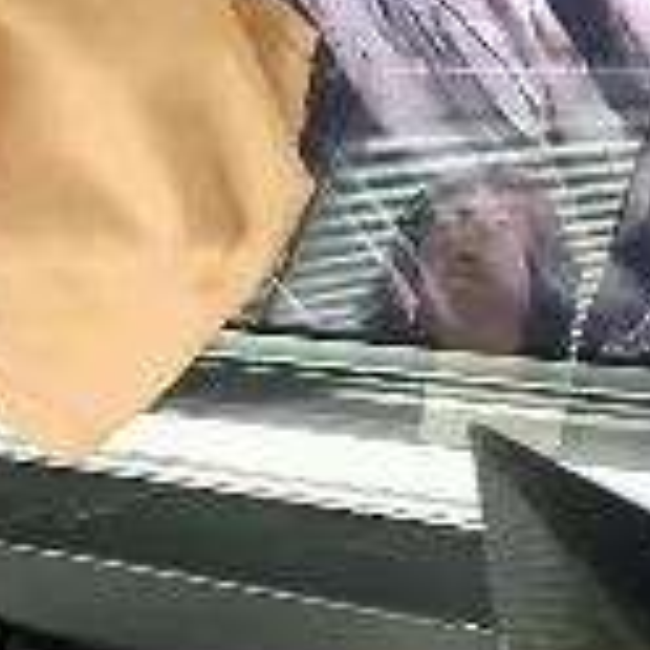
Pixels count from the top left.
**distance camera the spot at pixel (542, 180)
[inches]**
12.3in

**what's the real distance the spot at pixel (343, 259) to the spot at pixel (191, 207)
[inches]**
2.0in

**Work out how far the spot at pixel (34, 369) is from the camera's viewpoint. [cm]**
39.4cm

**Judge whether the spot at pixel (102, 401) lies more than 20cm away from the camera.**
yes

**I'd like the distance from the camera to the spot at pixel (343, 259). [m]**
0.350m

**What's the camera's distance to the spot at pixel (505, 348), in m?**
0.362m

